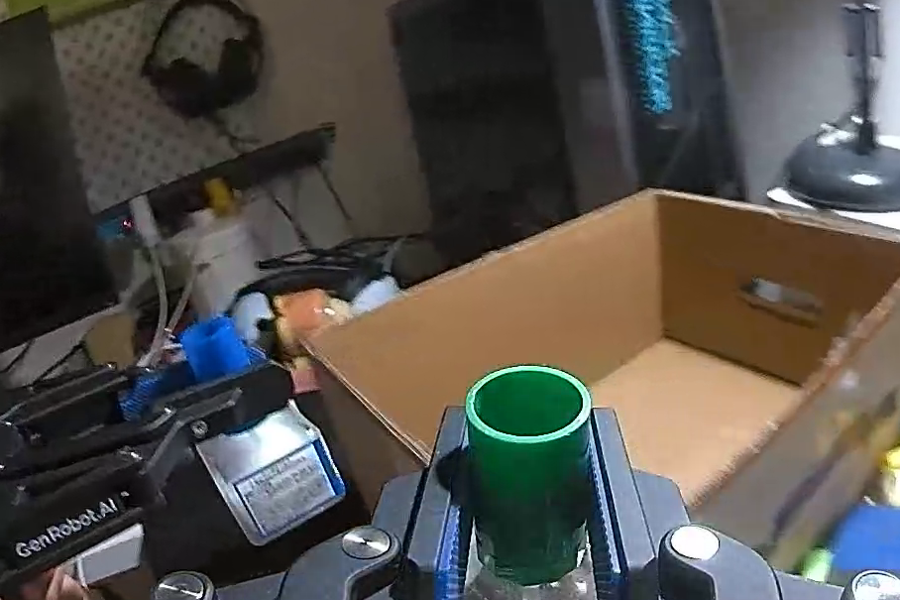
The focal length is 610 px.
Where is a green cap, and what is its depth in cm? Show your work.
Pixel: (526, 414)
Edge pixels: (474, 476), (591, 474)
Size in pixels = √((591 − 474)² + (476 − 474)²) = 117 px
Actual size ≈ 2.0 cm
Distance = focal length × actual size / size in pixels = 610 × 2.0 / 117 = 10.4 cm
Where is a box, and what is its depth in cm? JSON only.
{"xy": [752, 346], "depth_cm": 52.0}
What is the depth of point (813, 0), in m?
0.569
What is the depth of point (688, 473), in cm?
42.1
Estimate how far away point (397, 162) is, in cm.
106.2
